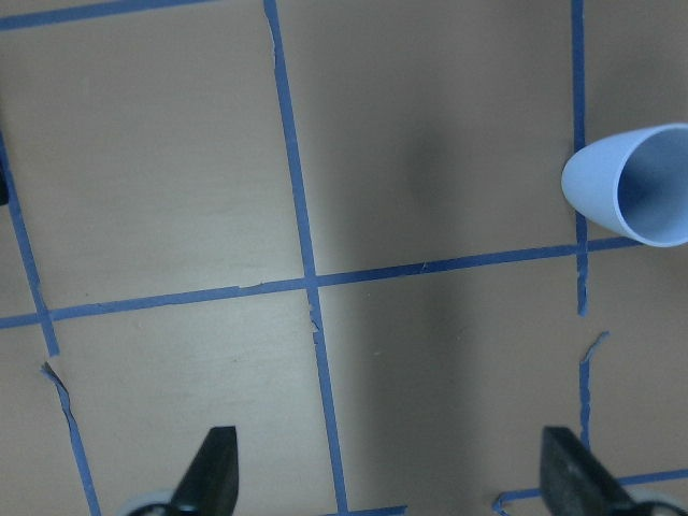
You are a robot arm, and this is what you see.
Let me know the depth of the surface at <95, 252>. Reply in plain English. Answer: Its depth is about 43.3 cm.
Range to the surface at <233, 261>? Reply in plain English. Answer: About 43.7 cm from the camera.
What's the depth to the surface at <403, 297>? Reply in plain English. Answer: Maybe 44.6 cm.
Estimate how far from the lens the surface at <197, 289> is. Reply in plain English. Answer: Maybe 44.1 cm.
From where this photo was taken, how far away is the surface at <526, 303>? Reply in plain English. Answer: The surface at <526, 303> sits about 45.0 cm away.
depth of the surface at <669, 492>
Reply in plain English. Answer: Estimated at 49.4 cm.
